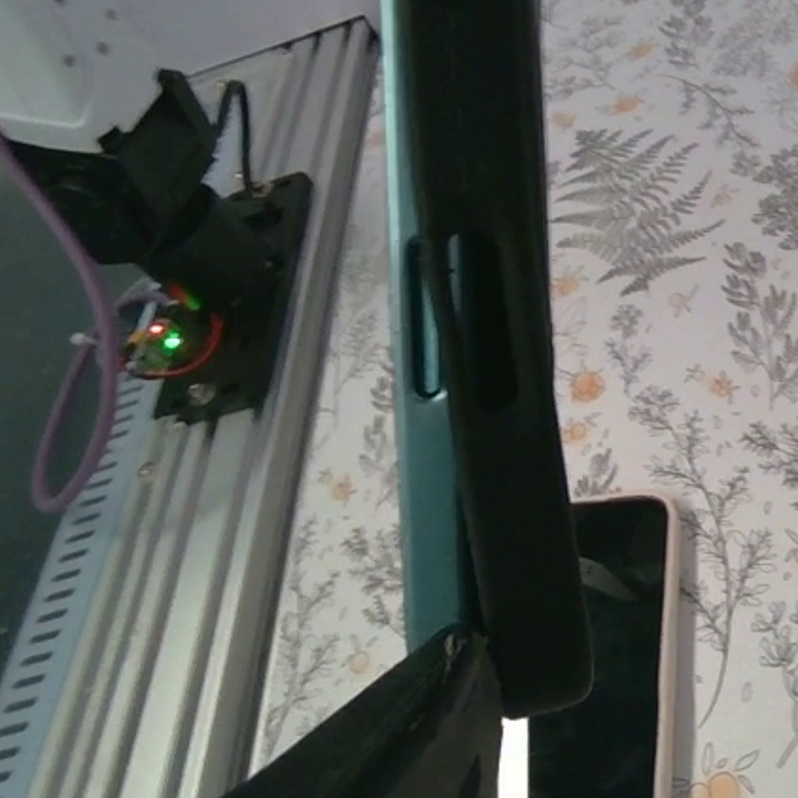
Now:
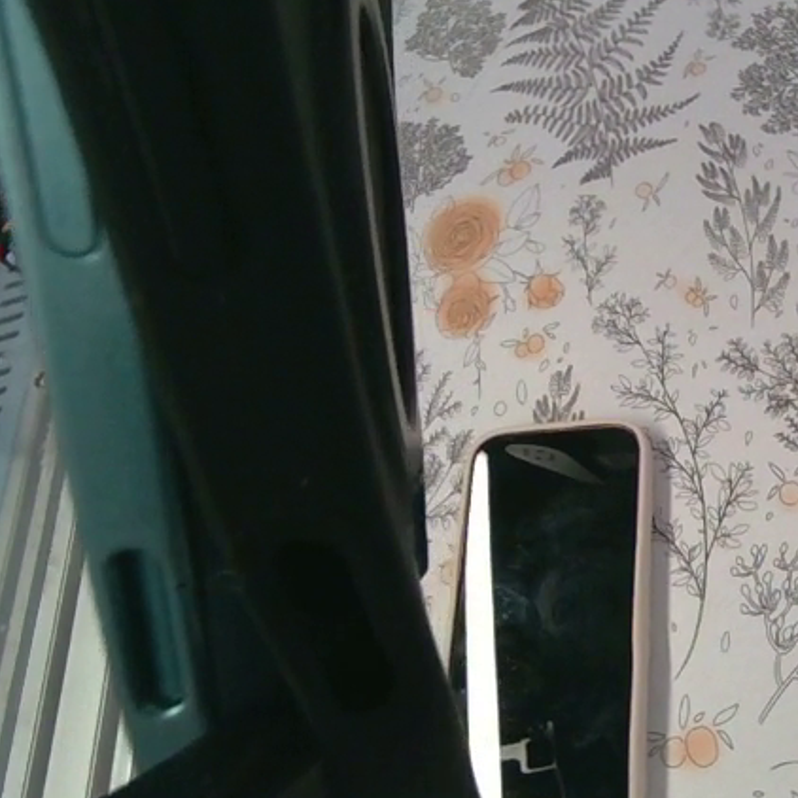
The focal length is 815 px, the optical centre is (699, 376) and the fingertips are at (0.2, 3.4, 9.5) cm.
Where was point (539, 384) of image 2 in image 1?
[581, 466]
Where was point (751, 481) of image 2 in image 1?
[770, 545]
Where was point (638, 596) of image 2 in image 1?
[665, 649]
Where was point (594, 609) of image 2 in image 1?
[625, 660]
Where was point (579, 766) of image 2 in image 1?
out of view
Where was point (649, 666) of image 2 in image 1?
[675, 715]
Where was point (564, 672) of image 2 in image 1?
[595, 719]
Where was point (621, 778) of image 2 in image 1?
out of view
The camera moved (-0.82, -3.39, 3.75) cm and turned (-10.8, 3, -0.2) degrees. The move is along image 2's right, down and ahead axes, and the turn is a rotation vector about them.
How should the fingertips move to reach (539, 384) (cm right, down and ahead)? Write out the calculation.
Same point in image 1: (581, 466)
Lens distortion: small
Without the rotation = (581, 466) rotated by (10.8, -3, 0.2) degrees = (537, 311)
Shift in y = 311 - 384 = -73 px
Pixels from centre = 311 - 376 = -65 px
Depth = (focal length × move down - pixels from centre × move ahead) / shift = (815 × (-3.39) - (-65) × 3.75) / (-73) = (-2762.85 - (-243.75)) / (-73) = -2519.1 / (-73) = 34.5 cm
Right of the camera = (x - centre x) × depth / focal length = (539 - 699) × 34.5 / 815 = -6.8 cm
Down from the camera = (y - centre y) × depth / focal length = (384 - 376) × 34.5 / 815 = 0.3 cm
From the fingertips = (right, down, depth) - fingertips = (-6.8, 0.3, 34.5) - (0.2, 3.4, 9.5) = (-7.0, -3.1, 25.0) cm
If I closed now, would that point be between the fingertips? no
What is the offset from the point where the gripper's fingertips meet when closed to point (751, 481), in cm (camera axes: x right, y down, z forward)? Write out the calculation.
Same point in image 1: (770, 545)
Lens distortion: small
Without the rotation = (770, 545) rotated by (10.8, -3, 0.2) degrees = (726, 389)
Shift in y = 389 - 481 = -92 px
Pixels from centre = 389 - 376 = 13 px
Depth = (focal length × move down - pixels from centre × move ahead) / shift = (815 × (-3.39) - 13 × 3.75) / (-92) = (-2762.85 - 48.75) / (-92) = -2811.6 / (-92) = 30.6 cm
Right of the camera = (x - centre x) × depth / focal length = (751 - 699) × 30.6 / 815 = 2.0 cm
Down from the camera = (y - centre y) × depth / focal length = (481 - 376) × 30.6 / 815 = 3.9 cm
From the fingertips = (right, down, depth) - fingertips = (2.0, 3.9, 30.6) - (0.2, 3.4, 9.5) = (1.8, 0.5, 21.1) cm
If I closed now, would that point be between the fingertips? no
